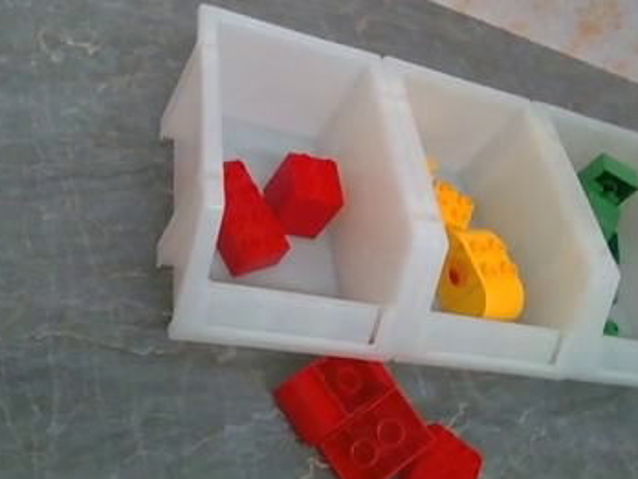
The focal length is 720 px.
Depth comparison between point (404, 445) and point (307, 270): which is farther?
point (307, 270)
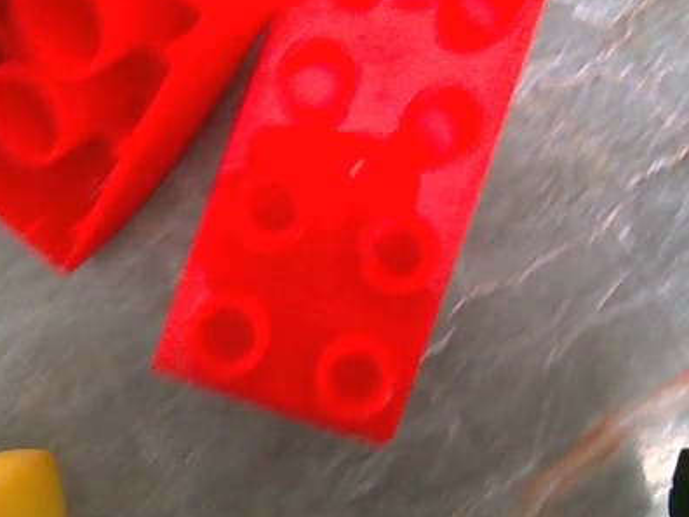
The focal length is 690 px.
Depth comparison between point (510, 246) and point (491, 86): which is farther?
point (510, 246)
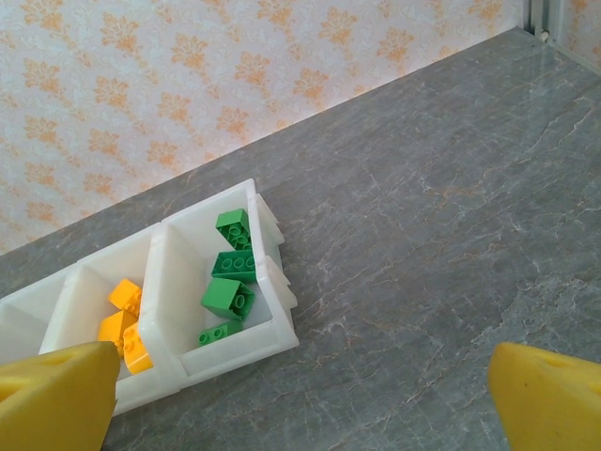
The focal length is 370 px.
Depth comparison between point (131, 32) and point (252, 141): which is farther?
point (252, 141)
